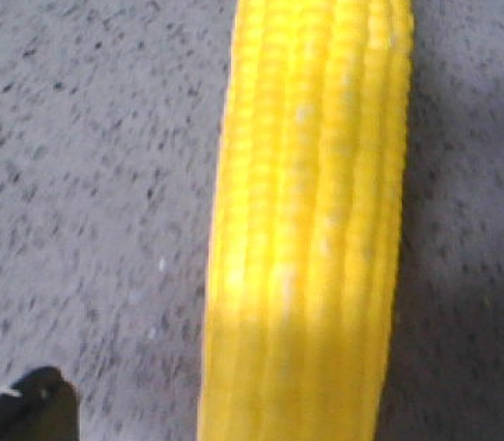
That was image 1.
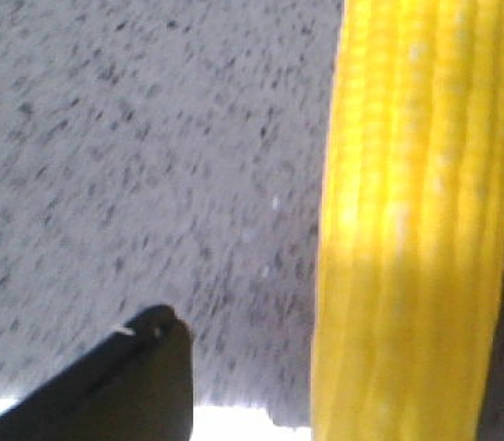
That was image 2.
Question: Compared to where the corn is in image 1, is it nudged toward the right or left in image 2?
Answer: Right.

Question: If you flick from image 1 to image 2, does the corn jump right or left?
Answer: Right.

